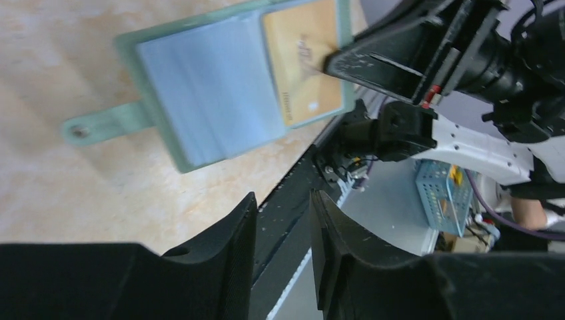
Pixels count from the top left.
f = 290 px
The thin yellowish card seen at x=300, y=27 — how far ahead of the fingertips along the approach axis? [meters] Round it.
about 0.12 meters
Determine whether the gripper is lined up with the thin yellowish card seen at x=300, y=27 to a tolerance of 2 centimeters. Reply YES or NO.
NO
